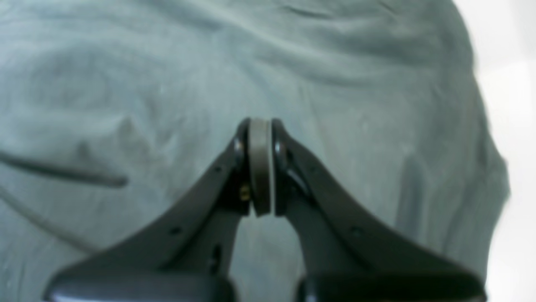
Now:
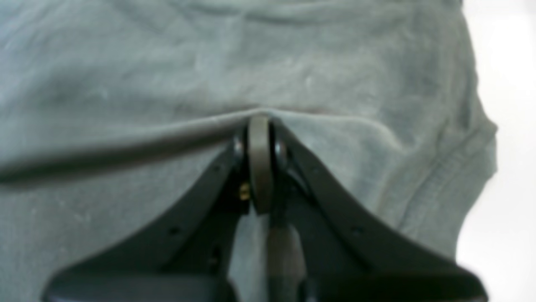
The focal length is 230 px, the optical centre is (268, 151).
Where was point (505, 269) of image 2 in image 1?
[512, 262]
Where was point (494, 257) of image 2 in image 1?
[502, 252]
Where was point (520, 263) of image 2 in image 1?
[524, 258]
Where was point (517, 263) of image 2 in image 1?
[521, 258]
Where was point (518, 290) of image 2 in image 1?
[525, 279]
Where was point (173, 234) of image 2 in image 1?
on the gripper
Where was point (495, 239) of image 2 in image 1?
[501, 238]
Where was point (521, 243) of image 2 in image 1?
[523, 242]
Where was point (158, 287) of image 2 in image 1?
on the gripper
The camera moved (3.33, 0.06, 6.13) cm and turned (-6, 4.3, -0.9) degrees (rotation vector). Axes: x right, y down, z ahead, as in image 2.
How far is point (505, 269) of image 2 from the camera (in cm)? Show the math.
In image 1: (512, 262)
Lens distortion: too large to triangulate
Depth by eye ≈ 12.6 cm
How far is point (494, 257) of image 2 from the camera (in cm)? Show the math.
In image 1: (502, 252)
Lens distortion: small
Corrected for the turn = (502, 252) rotated by (6, -4.3, 0.9) degrees = (460, 222)
Shift in y = 222 - 257 = -35 px
Pixels from centre = 222 - 151 = 71 px
Depth = (focal length × move down - pixels from centre × move ahead) / shift = (230 × 0.06 - 71 × 6.13) / (-35) = (13.8 - 435.23) / (-35) = -421.43 / (-35) = 12.0 cm
